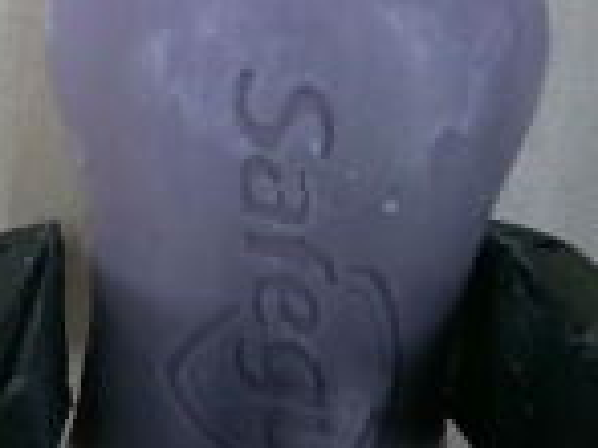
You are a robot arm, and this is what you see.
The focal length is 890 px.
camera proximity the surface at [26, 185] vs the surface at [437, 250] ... surface at [437, 250]
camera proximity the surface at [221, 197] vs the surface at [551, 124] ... surface at [221, 197]
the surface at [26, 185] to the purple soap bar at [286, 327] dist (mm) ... 45
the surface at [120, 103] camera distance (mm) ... 73
